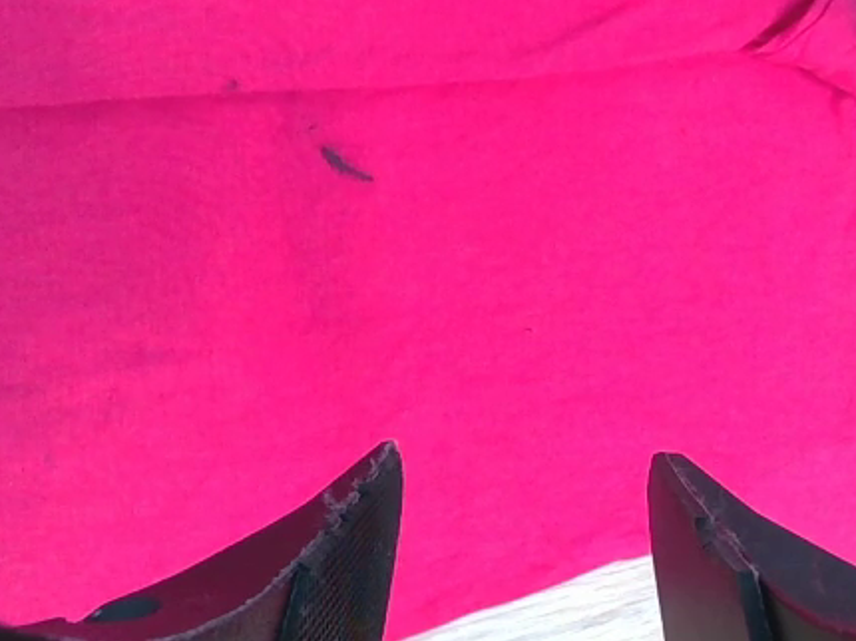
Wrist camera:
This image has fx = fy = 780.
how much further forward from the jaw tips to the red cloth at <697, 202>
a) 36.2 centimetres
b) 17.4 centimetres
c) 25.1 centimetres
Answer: b)
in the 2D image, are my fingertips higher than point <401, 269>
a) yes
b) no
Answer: b)
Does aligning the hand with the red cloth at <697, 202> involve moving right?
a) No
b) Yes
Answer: b)
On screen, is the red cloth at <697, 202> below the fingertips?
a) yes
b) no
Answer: b)
